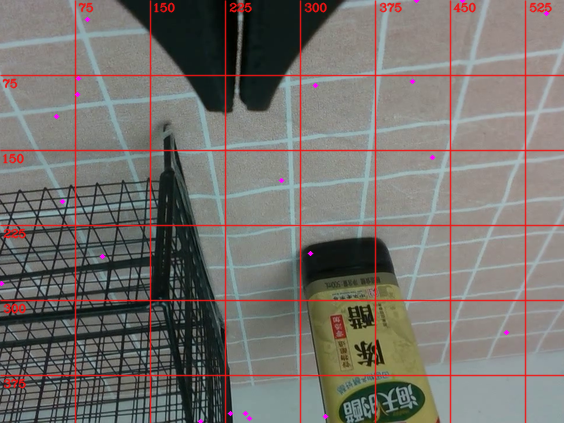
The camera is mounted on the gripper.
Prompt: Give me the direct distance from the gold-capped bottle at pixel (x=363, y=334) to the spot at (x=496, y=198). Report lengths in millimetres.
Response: approx. 128 mm

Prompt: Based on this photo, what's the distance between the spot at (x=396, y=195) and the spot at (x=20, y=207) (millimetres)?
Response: approx. 236 mm

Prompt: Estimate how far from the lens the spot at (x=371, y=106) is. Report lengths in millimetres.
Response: approx. 288 mm

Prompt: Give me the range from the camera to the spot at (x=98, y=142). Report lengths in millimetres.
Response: approx. 287 mm

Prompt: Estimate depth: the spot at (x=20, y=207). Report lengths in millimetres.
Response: approx. 319 mm

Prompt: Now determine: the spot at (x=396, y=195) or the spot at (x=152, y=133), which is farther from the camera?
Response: the spot at (x=396, y=195)

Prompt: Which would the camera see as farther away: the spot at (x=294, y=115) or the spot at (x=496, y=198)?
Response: the spot at (x=496, y=198)

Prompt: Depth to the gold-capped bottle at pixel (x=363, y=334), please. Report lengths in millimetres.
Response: approx. 326 mm

